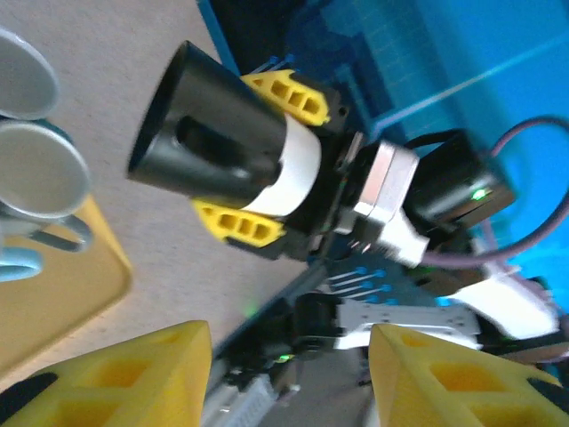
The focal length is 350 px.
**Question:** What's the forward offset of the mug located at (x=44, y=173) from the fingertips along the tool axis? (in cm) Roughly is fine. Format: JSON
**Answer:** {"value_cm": 20}

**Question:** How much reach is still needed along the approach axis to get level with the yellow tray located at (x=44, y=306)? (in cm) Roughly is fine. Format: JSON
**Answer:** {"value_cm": 18}

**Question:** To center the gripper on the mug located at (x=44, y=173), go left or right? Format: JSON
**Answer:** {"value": "left"}

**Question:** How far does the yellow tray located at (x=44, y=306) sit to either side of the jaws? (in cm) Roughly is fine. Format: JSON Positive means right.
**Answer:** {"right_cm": -24}

